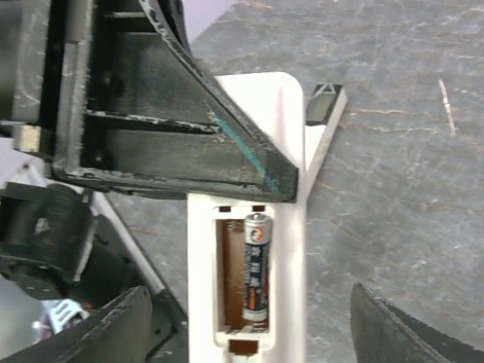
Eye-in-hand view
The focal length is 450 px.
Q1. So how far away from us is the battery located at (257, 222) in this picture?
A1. 0.172 meters.

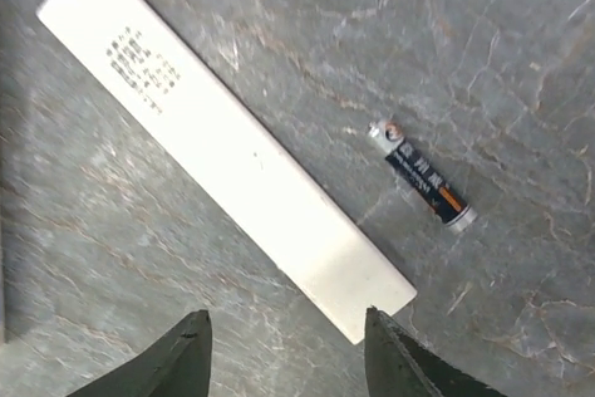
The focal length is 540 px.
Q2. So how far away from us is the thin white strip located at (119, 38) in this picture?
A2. 0.171 meters.

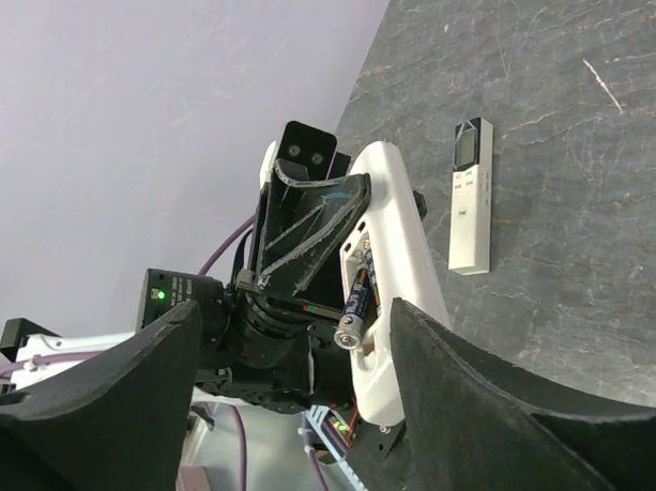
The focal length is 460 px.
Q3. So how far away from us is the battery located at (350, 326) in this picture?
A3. 0.174 meters.

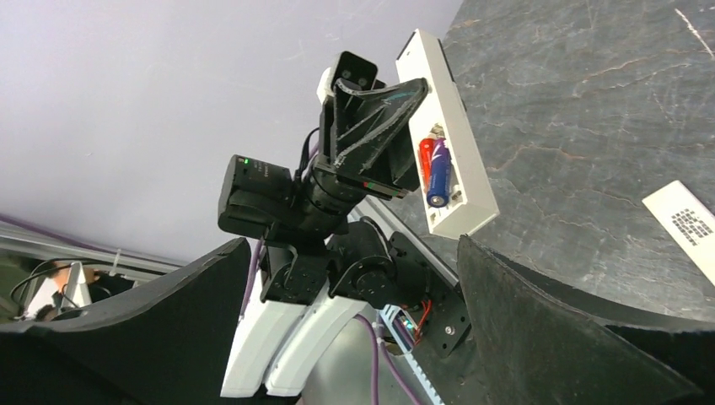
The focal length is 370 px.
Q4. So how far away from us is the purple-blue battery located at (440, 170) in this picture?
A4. 0.180 meters.

